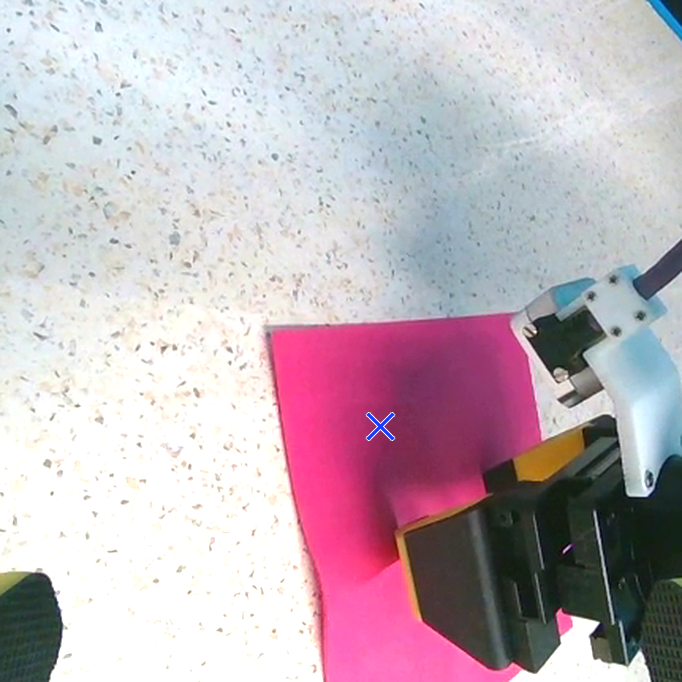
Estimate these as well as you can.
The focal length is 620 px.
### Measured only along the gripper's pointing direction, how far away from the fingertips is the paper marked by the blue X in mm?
approx. 168 mm

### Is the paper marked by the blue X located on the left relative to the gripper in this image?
no

